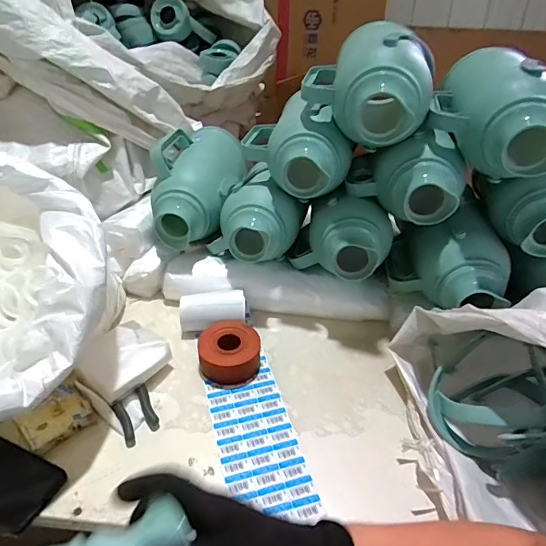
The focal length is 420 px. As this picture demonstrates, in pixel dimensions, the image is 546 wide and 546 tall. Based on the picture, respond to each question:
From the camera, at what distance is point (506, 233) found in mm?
701

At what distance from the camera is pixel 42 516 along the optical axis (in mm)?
488

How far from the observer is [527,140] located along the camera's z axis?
544 mm

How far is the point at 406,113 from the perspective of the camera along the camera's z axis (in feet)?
1.84

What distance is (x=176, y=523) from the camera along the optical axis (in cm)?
29.1

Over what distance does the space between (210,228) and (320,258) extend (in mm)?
216

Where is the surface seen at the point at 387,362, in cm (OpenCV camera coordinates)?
(19.3, 15.1, 70.3)

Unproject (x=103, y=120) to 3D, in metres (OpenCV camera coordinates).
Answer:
(-0.340, -0.306, 0.839)

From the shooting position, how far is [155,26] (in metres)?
1.67

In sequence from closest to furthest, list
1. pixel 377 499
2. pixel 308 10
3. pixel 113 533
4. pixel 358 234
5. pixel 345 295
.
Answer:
1. pixel 113 533
2. pixel 377 499
3. pixel 358 234
4. pixel 345 295
5. pixel 308 10

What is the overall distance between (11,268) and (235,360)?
0.35m

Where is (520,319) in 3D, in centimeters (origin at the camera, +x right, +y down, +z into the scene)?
(28.0, 5.3, 47.1)

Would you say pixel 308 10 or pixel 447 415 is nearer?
pixel 447 415

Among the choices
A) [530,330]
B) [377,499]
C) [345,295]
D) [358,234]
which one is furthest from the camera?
[345,295]

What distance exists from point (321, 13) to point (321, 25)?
6.1 centimetres

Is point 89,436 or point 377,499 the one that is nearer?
point 377,499

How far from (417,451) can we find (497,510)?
105 mm

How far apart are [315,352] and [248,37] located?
157.6 centimetres

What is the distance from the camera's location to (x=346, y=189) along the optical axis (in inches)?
29.22

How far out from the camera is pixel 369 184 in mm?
720

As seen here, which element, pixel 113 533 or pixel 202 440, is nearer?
pixel 113 533

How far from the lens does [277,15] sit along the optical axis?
2.54 metres

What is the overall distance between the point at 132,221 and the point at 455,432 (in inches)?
25.96
